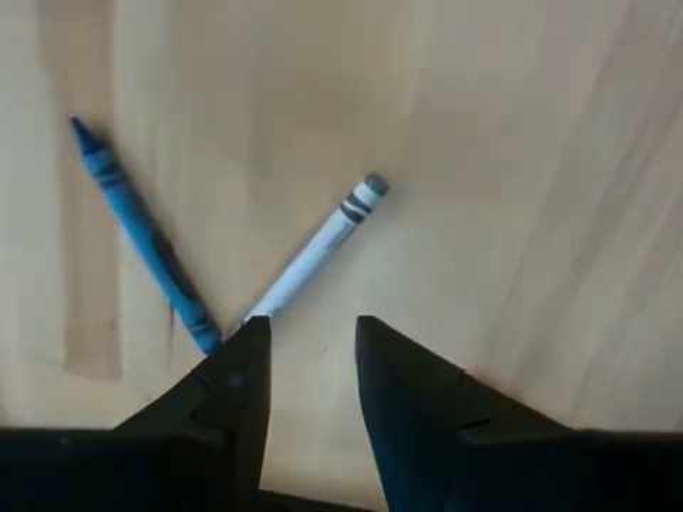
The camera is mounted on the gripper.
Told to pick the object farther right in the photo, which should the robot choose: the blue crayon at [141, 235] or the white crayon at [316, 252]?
the white crayon

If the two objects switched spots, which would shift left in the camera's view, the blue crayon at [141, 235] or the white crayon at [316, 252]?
the white crayon

